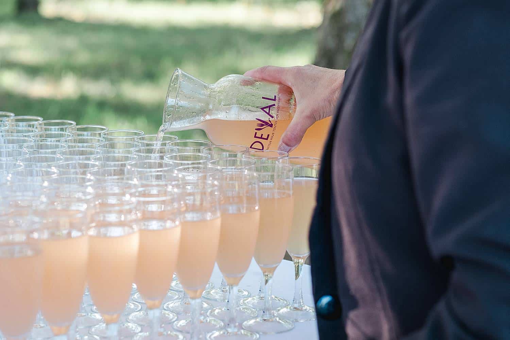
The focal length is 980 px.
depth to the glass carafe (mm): 1171
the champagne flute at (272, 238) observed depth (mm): 1010
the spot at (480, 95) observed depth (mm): 746
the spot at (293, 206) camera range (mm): 1027
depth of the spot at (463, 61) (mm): 753
